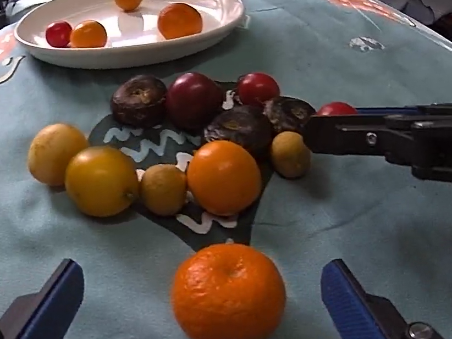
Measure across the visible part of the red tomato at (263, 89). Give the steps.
Real span ≈ 3.1 cm
Edges: (237, 89), (279, 89)
Span in pixels = 279 - 237 = 42 px
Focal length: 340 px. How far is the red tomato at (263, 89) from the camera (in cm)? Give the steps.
Distance from the camera = focal length * real span / span in pixels = 340 * 3.1 / 42 = 25.1 cm
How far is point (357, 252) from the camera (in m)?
0.17
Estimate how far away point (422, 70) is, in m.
0.31
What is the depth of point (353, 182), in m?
0.20
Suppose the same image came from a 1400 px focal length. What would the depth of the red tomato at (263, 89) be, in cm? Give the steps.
Distance from the camera = focal length * real span / span in pixels = 1400 * 3.1 / 42 = 103.3 cm
